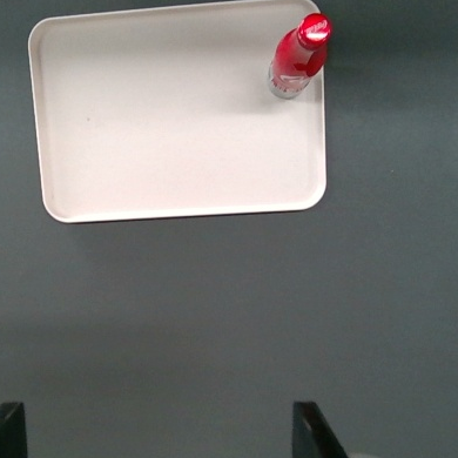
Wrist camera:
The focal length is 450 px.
how far do I still have to push forward to be even with the bottle located at (298, 60)
Give it in inches. Format: JSON
Answer:
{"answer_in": 13.0}
Work out how far left or right the bottle located at (298, 60) is from the claw. Give it in inches. Format: JSON Count left as positive.
Answer:
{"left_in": -4.9}
In the tool frame, what's the up-or-down component of the offset to the bottle located at (298, 60) from the tool axis in inches? Format: JSON Use signs: + is down.
Answer:
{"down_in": -8.2}
